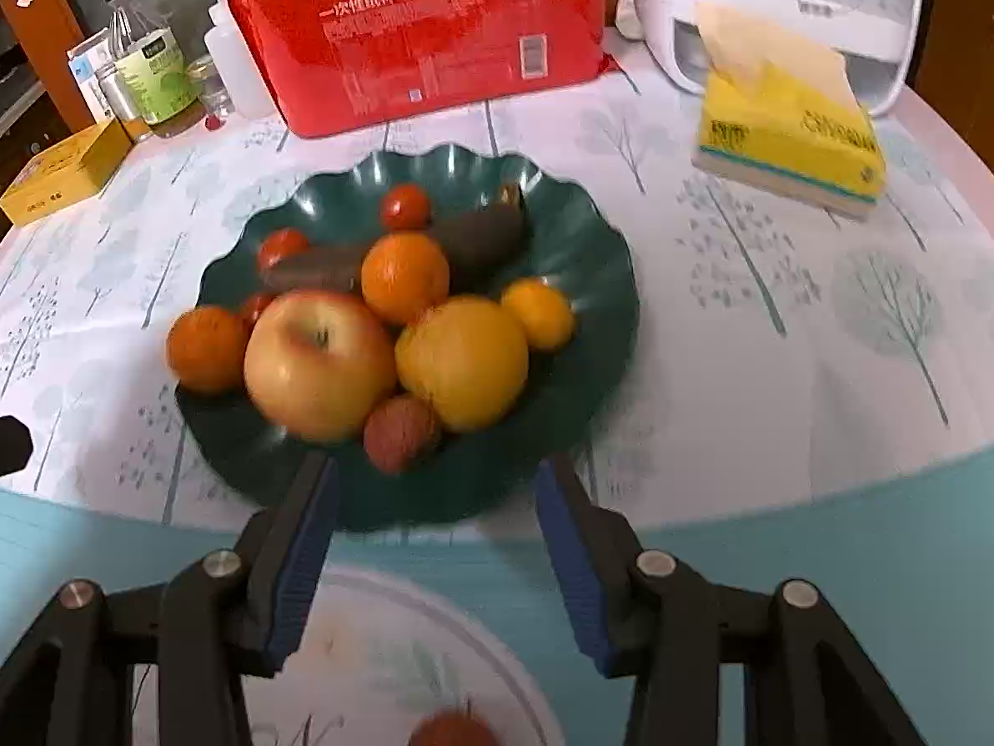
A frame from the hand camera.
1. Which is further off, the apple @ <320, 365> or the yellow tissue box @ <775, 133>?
the yellow tissue box
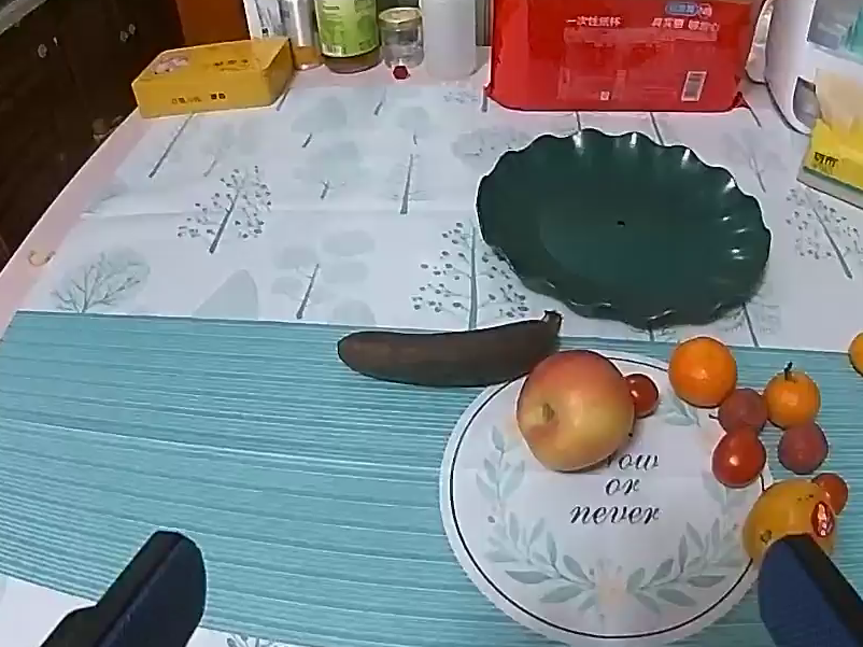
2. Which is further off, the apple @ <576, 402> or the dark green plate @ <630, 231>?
the dark green plate
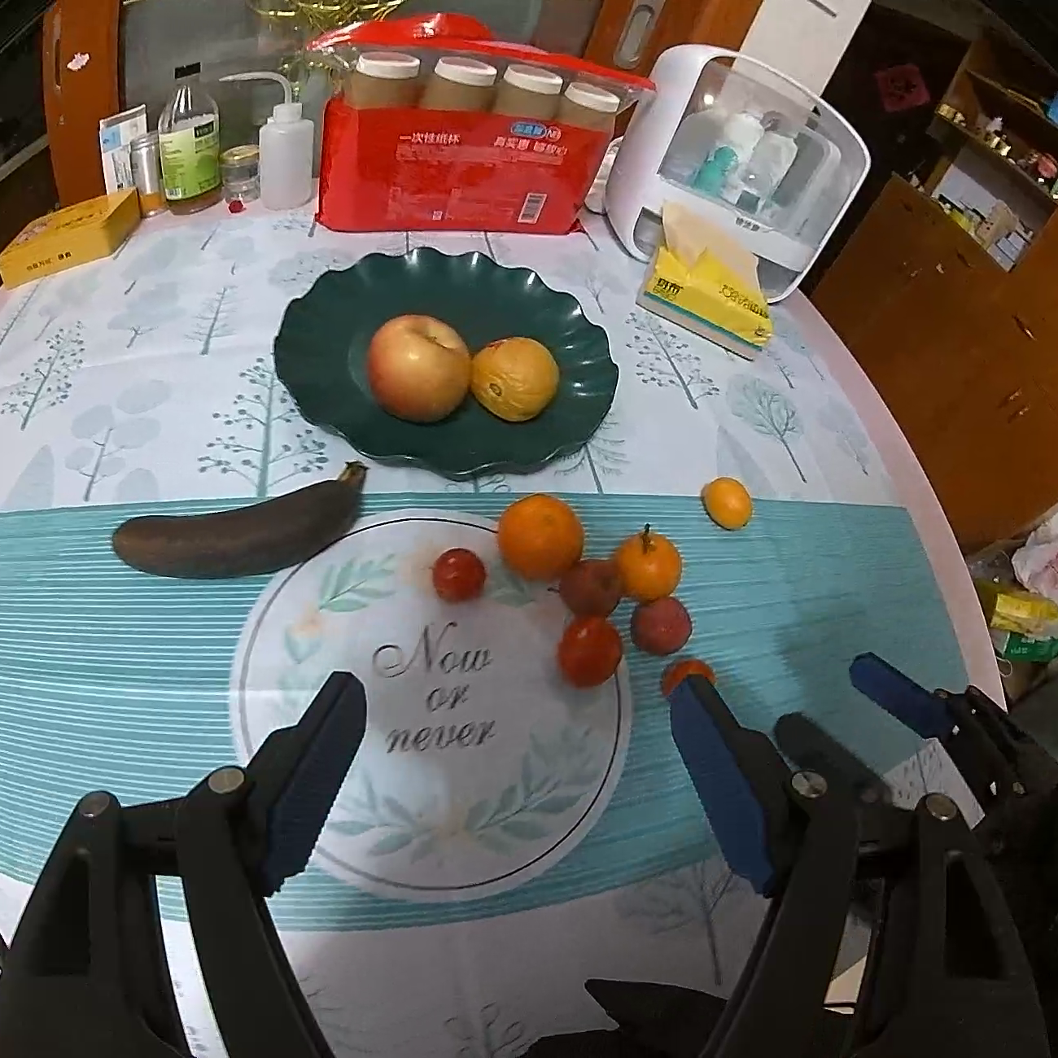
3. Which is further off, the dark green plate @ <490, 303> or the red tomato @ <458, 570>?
the dark green plate
